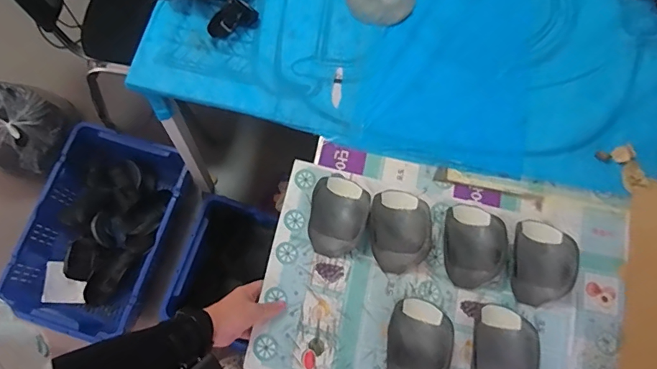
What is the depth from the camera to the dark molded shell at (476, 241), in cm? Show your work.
Edges: (469, 205), (469, 290)
Physical size across the line of sight ≈ 14.9 cm
Size in pixels = 290 - 205 = 85 px
Focal length ≈ 430 px
Depth = focal length × physical size / size in pixels = 430 × 14.9 / 85 = 75.4 cm
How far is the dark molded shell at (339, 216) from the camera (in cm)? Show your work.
Edges: (338, 174), (338, 257)
Physical size across the line of sight ≈ 14.9 cm
Size in pixels = 257 - 174 = 83 px
Depth = focal length × physical size / size in pixels = 430 × 14.9 / 83 = 77.2 cm
